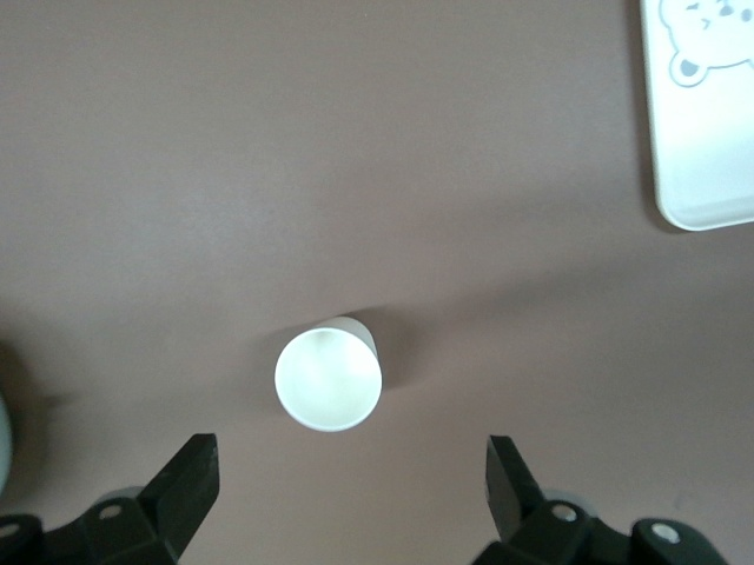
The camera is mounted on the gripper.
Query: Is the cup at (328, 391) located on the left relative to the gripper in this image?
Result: Yep
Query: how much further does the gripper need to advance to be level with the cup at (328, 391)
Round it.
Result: About 19 cm
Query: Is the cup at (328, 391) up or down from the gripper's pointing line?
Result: Down
